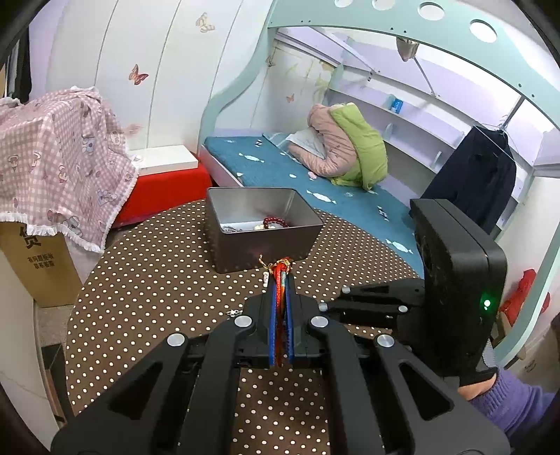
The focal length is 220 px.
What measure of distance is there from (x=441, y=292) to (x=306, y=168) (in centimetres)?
144.3

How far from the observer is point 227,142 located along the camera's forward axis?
1402mm

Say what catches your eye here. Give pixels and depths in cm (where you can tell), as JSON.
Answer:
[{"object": "tin", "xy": [259, 249], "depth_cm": 25.8}, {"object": "red woven bracelet", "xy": [280, 277]}]

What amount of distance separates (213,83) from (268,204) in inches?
50.85

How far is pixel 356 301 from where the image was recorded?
0.513ft

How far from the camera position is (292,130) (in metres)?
1.841

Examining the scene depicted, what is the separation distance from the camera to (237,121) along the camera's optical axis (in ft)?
4.826

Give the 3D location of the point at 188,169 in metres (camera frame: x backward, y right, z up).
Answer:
(-1.151, -0.539, 0.329)

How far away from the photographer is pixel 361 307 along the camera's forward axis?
145 millimetres

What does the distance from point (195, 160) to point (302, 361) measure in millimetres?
1278

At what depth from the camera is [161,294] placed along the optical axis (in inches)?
8.13

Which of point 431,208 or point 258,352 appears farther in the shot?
point 431,208

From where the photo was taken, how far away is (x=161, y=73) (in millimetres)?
898

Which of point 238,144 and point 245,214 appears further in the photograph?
point 238,144

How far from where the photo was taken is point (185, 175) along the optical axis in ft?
3.698

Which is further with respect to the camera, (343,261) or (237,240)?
(343,261)

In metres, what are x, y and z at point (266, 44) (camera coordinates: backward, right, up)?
(-1.123, -0.094, 1.287)

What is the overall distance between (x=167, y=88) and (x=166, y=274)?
4.282 feet
